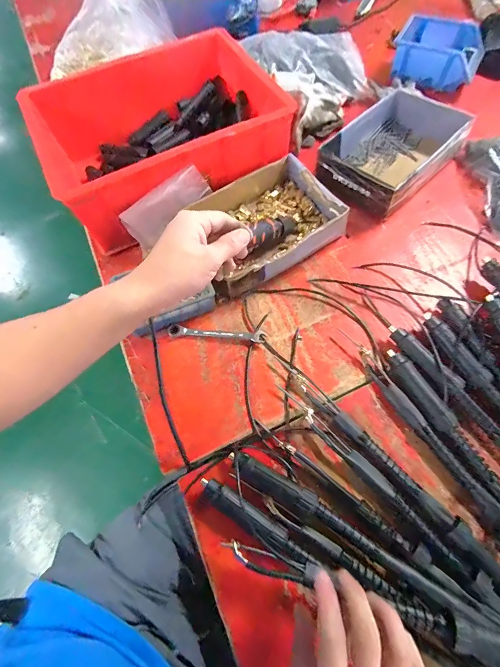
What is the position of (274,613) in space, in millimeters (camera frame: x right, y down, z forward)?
(28, 322, 380)

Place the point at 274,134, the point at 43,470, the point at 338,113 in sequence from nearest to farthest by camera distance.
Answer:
1. the point at 274,134
2. the point at 338,113
3. the point at 43,470

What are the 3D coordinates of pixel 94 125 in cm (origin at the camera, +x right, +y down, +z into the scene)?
(-30.8, -41.3, 65.7)

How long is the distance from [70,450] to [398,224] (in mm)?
1498

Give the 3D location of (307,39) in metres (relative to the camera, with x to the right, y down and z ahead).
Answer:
(0.137, -0.699, 0.787)

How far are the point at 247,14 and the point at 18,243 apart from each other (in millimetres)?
1903

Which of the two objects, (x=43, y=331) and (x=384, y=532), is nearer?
(x=43, y=331)

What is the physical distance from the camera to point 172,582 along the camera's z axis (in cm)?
43.3

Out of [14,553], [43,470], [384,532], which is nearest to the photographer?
[384,532]

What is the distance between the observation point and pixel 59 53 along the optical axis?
0.817 m

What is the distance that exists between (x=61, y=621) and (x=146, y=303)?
1.365ft

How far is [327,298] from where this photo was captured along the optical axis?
1.771ft

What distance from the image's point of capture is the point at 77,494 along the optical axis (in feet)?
4.512

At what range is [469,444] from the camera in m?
0.407

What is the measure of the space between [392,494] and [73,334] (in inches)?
15.77

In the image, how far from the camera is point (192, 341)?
51.9 cm

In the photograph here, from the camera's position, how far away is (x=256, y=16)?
0.883 metres

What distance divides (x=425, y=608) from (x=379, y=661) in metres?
0.093

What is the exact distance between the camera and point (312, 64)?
2.404 ft

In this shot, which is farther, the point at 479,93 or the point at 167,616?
the point at 479,93

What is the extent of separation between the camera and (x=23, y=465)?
1334 millimetres

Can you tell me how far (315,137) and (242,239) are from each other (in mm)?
477
